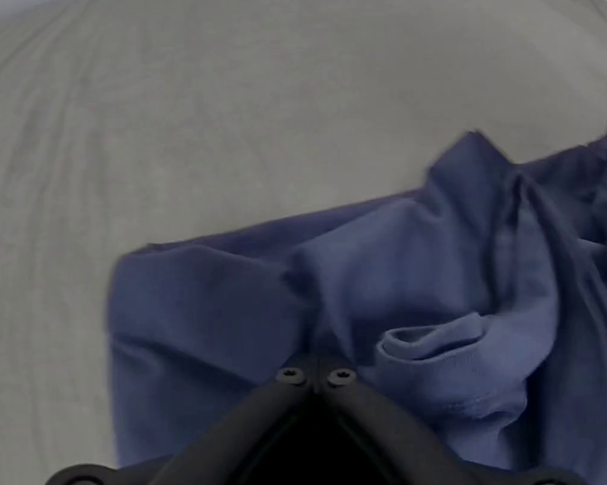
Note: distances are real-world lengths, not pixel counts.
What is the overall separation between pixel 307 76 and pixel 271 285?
18.5 cm

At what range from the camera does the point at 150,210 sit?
0.178 m

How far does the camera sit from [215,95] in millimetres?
234

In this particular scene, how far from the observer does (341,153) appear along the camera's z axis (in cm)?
19.9

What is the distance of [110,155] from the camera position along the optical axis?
0.664ft

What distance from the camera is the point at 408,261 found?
0.141 metres

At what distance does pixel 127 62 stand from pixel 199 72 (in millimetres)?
93

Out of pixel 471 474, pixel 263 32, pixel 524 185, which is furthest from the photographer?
pixel 263 32

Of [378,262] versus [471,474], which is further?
[378,262]

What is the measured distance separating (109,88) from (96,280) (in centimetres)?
19.2

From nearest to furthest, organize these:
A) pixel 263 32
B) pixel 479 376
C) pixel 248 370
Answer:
pixel 479 376 → pixel 248 370 → pixel 263 32

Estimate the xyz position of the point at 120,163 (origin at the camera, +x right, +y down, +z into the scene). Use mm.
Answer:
(-120, -49, 198)

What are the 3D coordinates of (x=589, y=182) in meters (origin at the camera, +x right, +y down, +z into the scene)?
(0.182, -0.033, 0.163)

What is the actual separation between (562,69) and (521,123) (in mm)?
167

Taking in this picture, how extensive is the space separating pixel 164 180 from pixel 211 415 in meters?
0.134

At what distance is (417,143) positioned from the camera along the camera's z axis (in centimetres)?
20.3

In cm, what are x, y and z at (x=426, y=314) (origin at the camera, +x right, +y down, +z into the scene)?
(5.1, 3.1, 13.4)

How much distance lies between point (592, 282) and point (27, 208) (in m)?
0.324

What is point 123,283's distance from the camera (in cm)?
14.1

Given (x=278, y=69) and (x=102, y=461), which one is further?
(x=278, y=69)

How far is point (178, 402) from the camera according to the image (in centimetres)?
11.8

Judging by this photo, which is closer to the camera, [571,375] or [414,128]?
[571,375]

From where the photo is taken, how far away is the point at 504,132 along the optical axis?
21.1 centimetres
